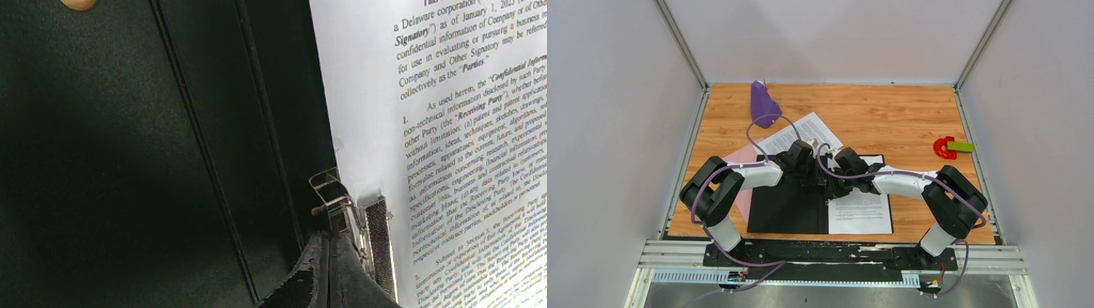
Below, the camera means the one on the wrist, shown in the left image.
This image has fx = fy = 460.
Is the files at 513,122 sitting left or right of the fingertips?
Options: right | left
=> right
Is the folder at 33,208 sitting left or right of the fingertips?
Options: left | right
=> left
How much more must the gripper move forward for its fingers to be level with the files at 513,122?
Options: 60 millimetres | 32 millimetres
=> 60 millimetres
